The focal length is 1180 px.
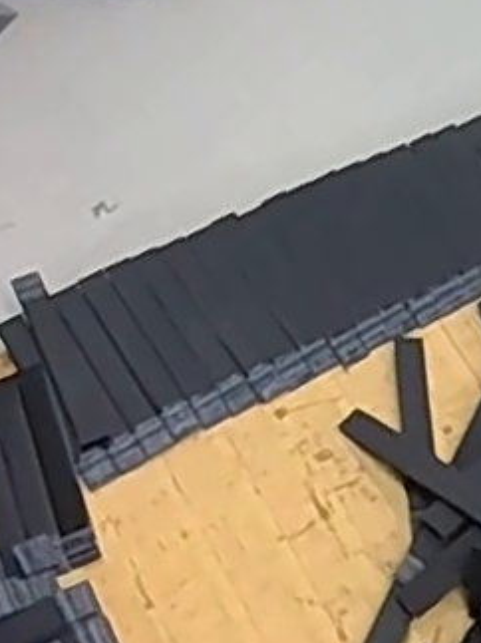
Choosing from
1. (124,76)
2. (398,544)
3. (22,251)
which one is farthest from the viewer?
(124,76)

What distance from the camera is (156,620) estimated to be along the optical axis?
0.313 metres

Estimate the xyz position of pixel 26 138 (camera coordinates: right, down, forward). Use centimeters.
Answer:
(-7.3, -6.2, 40.9)

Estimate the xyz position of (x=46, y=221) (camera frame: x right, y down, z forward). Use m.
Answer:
(-0.064, -0.033, 0.393)

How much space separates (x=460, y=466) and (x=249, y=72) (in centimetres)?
17.3

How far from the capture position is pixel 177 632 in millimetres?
312

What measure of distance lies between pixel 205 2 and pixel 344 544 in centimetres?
21.7

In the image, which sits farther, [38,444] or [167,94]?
[167,94]

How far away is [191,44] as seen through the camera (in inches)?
17.02

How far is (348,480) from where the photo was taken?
0.334 meters

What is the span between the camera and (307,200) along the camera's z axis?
0.380 metres

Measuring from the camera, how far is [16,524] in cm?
32.2

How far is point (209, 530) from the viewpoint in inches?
12.87

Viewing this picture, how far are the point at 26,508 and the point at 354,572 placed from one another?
9.1cm

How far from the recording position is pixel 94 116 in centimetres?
41.5

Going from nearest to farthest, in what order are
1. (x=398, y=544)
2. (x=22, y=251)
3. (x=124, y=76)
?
(x=398, y=544), (x=22, y=251), (x=124, y=76)

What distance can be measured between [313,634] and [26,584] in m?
0.077

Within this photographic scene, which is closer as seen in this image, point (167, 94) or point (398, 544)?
point (398, 544)

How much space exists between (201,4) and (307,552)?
21.7 centimetres

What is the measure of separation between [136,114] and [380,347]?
129mm

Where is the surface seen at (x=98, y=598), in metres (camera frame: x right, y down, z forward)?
(-0.038, 0.073, 0.313)

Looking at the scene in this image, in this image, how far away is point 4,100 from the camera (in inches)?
16.50
